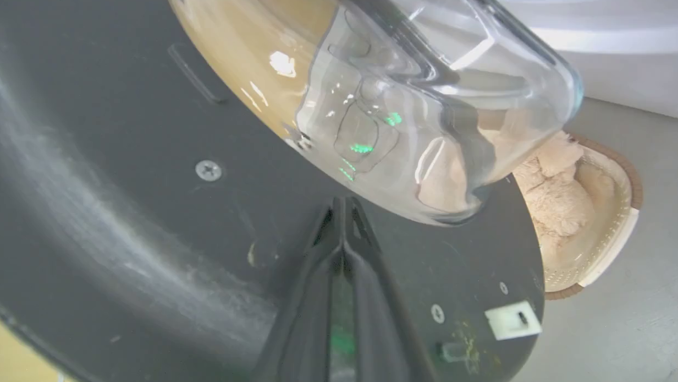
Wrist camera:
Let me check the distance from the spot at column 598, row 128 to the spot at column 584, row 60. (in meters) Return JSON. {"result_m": 0.16}
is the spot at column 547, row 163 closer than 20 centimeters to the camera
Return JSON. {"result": false}
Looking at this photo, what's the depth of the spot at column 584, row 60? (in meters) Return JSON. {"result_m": 0.33}
